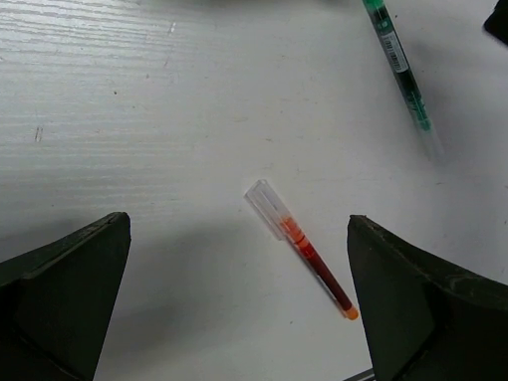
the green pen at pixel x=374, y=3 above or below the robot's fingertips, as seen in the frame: above
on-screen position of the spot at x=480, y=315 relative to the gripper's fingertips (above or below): below
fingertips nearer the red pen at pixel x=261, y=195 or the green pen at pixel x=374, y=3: red pen
